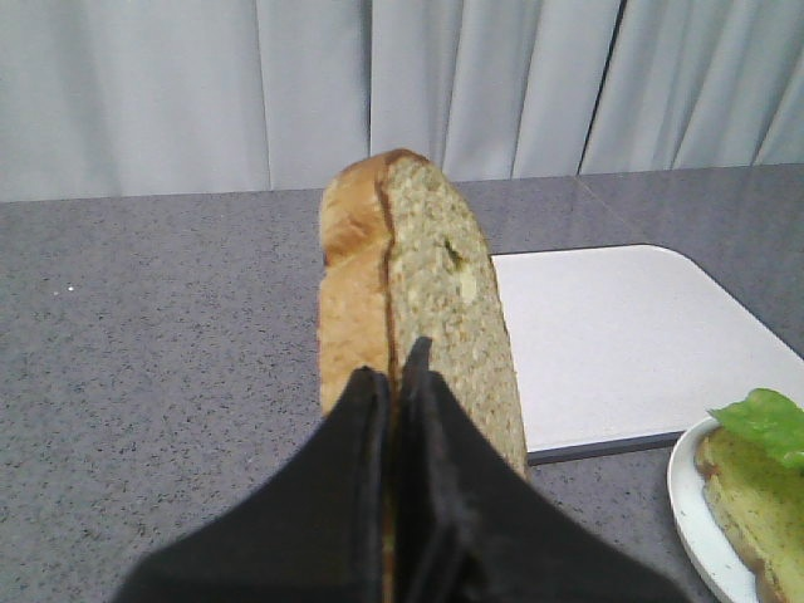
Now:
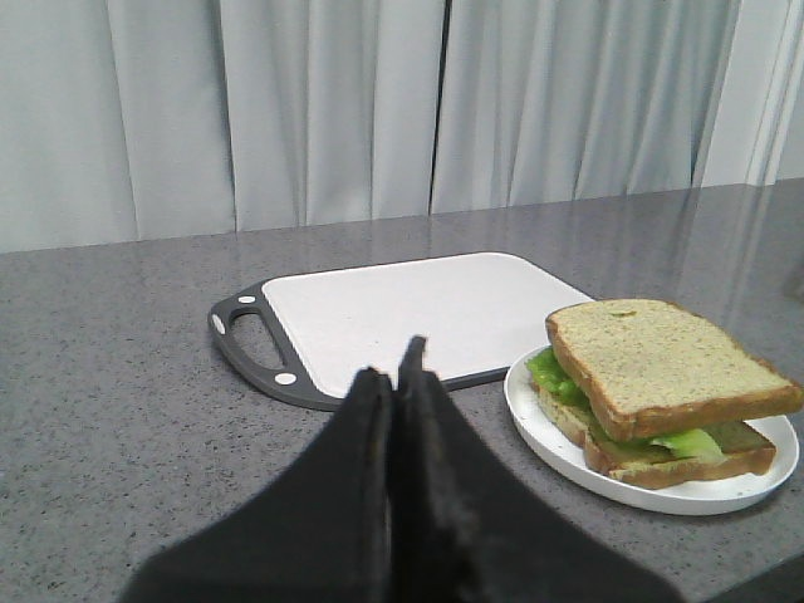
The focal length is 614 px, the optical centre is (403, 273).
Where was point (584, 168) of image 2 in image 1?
[774, 129]
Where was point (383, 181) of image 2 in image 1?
[531, 136]
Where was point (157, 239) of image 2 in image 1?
[288, 189]
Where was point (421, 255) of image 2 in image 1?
[567, 238]
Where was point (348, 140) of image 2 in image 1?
[498, 88]
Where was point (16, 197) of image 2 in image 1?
[155, 141]
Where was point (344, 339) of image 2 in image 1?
hidden
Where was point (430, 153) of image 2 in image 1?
[590, 107]
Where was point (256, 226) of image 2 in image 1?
hidden
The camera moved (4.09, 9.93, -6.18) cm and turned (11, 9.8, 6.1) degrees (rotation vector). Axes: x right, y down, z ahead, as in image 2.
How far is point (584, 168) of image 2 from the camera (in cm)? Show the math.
Match in image 1: (774, 129)
Lens distortion: small
With the camera's turn undone = (774, 129) rotated by (-11, -9.8, -6.1) degrees = (625, 227)
Disparity in y = 227 - 168 = 59 px
Pixels from centre = 227 - 273 = -46 px
Depth = (focal length * move down - pixels from centre * move ahead) / disparity = (614 * 9.93 - (-46) * (-6.18)) / 59 = (6097.02 - 284.28) / 59 = 5812.74 / 59 = 98.5 cm
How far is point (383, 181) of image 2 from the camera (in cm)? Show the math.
Match in image 1: (531, 136)
Lens distortion: small
With the camera's turn undone = (531, 136) rotated by (-11, -9.8, -6.1) degrees = (414, 251)
Disparity in y = 251 - 181 = 70 px
Pixels from centre = 251 - 273 = -22 px
Depth = (focal length * move down - pixels from centre * move ahead) / disparity = (614 * 9.93 - (-22) * (-6.18)) / 70 = (6097.02 - 135.96) / 70 = 5961.06 / 70 = 85.2 cm
